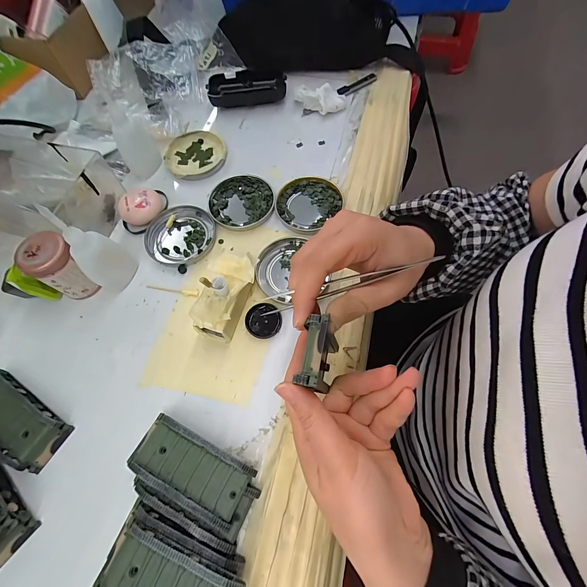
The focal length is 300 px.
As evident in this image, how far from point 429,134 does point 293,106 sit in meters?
0.301

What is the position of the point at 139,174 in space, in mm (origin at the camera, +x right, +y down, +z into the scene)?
(-203, -157, 390)

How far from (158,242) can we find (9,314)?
0.534 ft

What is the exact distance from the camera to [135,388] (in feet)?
0.942

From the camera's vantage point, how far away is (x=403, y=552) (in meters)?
0.175

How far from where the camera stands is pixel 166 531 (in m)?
0.221

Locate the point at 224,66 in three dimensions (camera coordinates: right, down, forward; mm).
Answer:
(-110, -362, 472)

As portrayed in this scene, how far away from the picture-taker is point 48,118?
0.430 meters

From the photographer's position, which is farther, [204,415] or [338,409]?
[204,415]

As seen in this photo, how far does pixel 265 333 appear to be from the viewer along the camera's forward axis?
29.7 cm

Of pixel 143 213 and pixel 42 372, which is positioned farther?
pixel 143 213

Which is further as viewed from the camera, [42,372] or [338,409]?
[42,372]

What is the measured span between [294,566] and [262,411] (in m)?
0.109

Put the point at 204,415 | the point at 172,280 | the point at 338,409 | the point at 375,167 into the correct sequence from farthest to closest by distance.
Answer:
the point at 375,167 > the point at 172,280 > the point at 204,415 > the point at 338,409

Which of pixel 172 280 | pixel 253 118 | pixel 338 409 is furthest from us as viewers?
pixel 253 118

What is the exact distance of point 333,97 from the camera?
42.0cm

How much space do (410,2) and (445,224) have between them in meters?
0.513

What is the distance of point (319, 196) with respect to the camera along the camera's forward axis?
360 millimetres

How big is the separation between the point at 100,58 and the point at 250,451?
1.999ft

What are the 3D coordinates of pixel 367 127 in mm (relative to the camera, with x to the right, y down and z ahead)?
(98, -221, 398)

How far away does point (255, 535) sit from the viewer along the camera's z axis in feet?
0.761

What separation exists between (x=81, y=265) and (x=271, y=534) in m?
0.282

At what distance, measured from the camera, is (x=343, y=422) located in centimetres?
22.2
